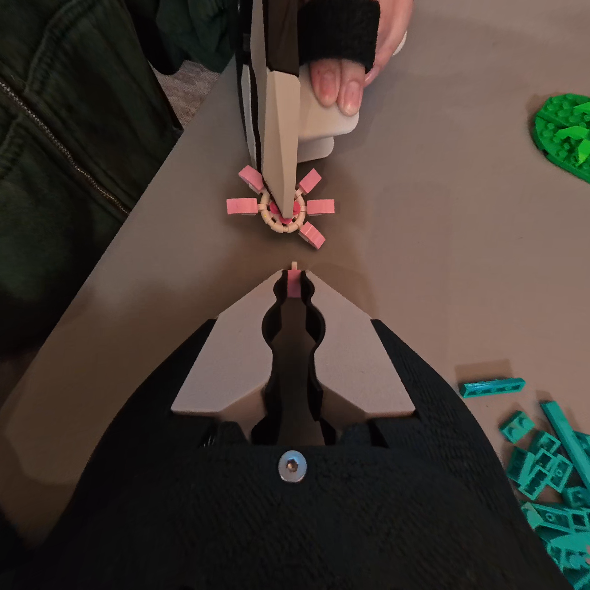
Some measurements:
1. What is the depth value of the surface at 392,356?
8.0 cm
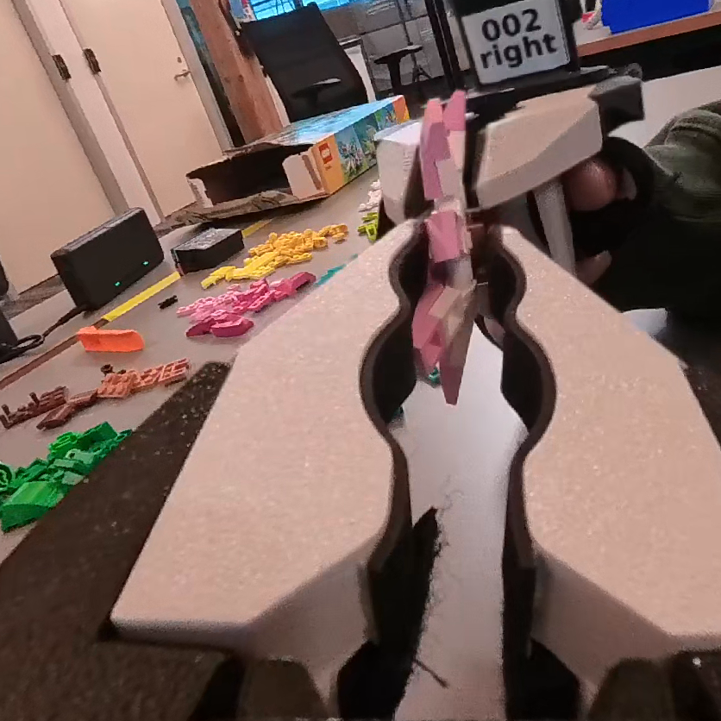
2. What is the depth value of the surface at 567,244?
19.3 cm
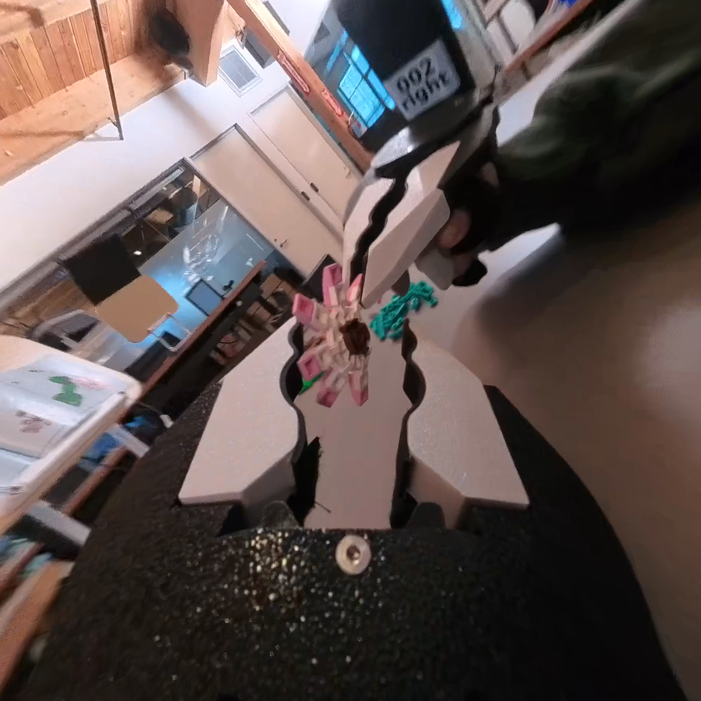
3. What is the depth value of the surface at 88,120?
314.0 cm
